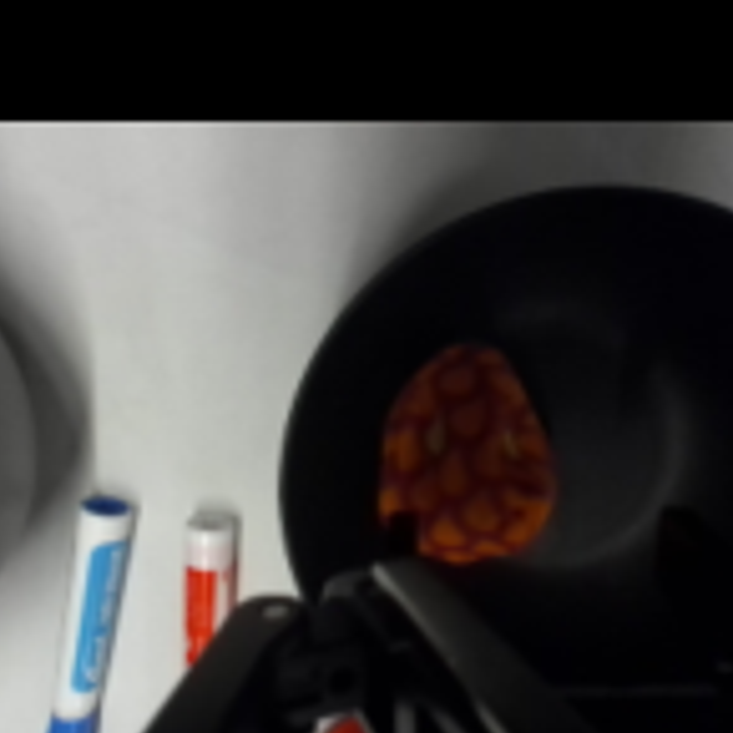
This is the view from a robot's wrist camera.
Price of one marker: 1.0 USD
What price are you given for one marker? The price given for one marker is 1.0 USD.
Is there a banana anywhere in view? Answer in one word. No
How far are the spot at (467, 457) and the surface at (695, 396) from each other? 88 mm
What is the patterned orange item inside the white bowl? The bowl is black, not white, and the item in it is a rounded orange and dark red thing with a scale-like pattern.
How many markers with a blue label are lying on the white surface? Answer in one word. One
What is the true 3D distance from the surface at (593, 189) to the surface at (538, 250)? 36 mm
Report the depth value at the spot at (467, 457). 199 mm
